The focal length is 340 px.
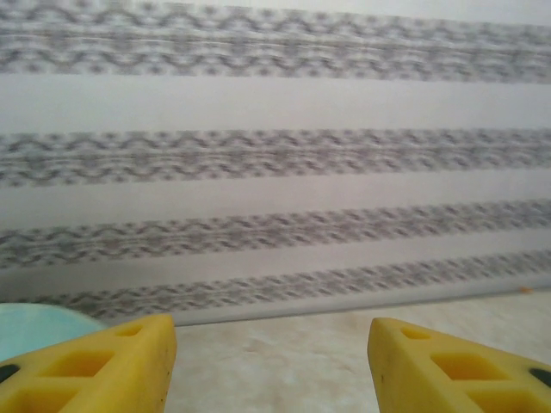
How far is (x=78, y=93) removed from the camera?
364mm

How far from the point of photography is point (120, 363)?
0.214 feet

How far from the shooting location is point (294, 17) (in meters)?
0.361

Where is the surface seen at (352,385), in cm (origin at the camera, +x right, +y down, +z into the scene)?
(13.4, 28.7, 54.6)

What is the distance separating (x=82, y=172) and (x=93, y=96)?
0.099m

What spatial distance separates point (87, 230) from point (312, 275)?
36.9 centimetres

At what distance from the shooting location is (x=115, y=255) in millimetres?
503

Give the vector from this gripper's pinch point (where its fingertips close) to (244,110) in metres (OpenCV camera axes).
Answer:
(-0.032, -0.154, 0.317)

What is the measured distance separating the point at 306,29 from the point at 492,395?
38.8 cm

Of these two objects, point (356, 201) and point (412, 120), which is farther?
point (356, 201)

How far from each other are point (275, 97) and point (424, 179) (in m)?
0.278

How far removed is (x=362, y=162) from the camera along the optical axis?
48.7cm

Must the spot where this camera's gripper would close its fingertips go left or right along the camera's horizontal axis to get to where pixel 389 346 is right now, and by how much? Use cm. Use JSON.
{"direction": "right", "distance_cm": 2.7}

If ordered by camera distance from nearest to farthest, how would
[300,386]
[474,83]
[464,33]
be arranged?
1. [464,33]
2. [474,83]
3. [300,386]

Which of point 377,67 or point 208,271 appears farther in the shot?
point 208,271

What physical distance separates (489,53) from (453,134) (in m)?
0.109

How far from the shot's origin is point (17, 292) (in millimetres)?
507

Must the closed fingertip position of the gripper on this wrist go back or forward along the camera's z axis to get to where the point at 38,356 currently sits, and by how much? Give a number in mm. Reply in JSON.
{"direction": "back", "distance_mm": 26}

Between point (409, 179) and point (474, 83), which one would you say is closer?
point (474, 83)

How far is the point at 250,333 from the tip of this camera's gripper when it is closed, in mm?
553

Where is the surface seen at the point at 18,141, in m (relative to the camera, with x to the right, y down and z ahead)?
(-0.286, -0.077, 0.381)

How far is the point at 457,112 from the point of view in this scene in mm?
466

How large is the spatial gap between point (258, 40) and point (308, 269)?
0.379 meters

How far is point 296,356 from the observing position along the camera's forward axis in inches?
22.90

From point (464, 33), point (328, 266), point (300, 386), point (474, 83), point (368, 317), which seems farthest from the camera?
point (368, 317)

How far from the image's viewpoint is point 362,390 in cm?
54.1

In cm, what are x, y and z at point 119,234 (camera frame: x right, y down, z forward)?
(-21.5, 3.6, 48.1)
